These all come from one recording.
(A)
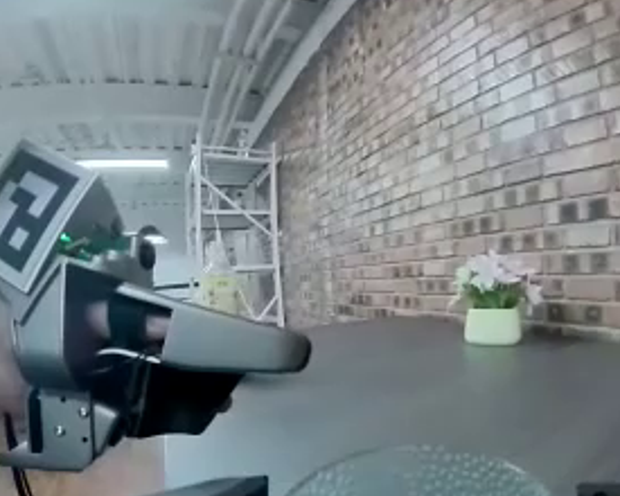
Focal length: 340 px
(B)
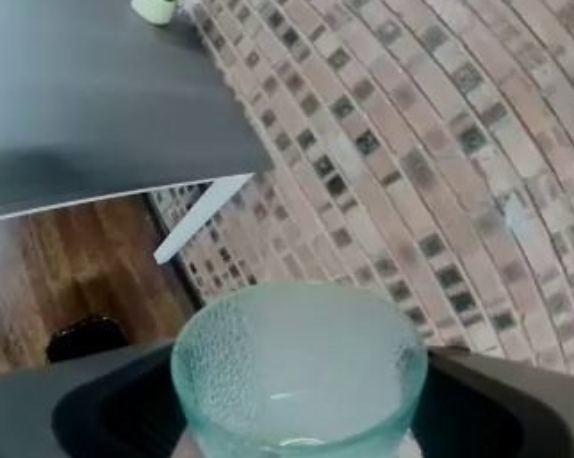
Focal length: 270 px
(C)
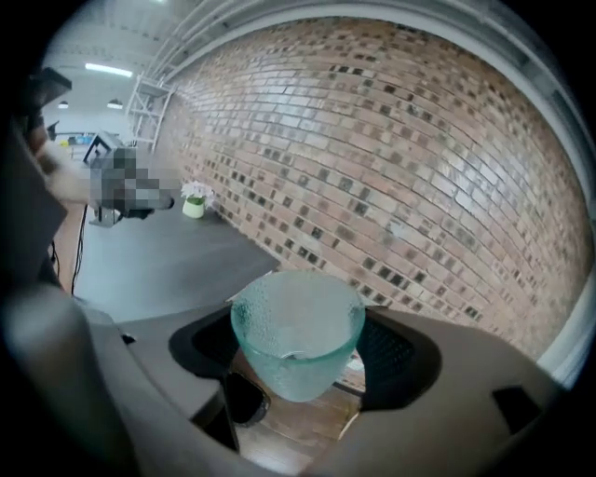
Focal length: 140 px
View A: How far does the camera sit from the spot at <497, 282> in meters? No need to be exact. Roughly 0.6 m.
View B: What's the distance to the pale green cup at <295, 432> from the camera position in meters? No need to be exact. Roughly 0.1 m.
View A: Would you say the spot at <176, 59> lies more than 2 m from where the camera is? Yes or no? Yes.
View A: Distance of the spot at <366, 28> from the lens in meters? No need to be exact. Roughly 1.6 m.
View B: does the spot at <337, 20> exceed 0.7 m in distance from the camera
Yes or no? No.
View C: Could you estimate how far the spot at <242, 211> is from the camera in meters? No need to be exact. Roughly 0.8 m.
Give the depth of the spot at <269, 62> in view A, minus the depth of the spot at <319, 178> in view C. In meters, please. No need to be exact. 2.5 m.
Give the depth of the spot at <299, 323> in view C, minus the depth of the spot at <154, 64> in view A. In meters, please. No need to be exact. -3.1 m.
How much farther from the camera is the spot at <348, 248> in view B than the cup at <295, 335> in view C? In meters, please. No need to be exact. 0.5 m.
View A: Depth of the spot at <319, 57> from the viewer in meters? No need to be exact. Roughly 2.1 m.
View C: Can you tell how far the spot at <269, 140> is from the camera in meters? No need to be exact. Roughly 0.6 m.
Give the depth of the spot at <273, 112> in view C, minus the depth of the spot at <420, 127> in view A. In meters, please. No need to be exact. -0.6 m.
